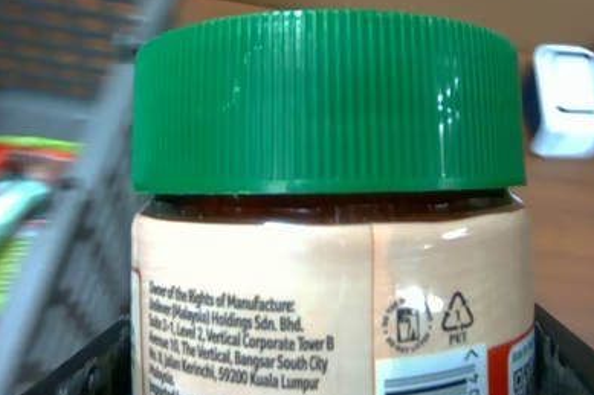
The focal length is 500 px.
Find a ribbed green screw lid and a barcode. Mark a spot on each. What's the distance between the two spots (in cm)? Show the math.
Ribbed green screw lid: pixel (300, 101), depth ≈ 6.3 cm
Barcode: pixel (432, 385), depth ≈ 6.2 cm
Offset in the image plane ≈ 4.0 cm
Depth offset = 6.3 - 6.2 = 0.1 cm
Straight-line distance = √(offset in the image plane² + depth offset²) = √(4.0² + 0.1²) = 4.0 cm
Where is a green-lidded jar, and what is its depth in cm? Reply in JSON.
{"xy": [333, 253], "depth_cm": 6.1}
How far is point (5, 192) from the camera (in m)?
0.411
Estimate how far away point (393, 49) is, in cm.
6.5
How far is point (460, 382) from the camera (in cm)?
6.3
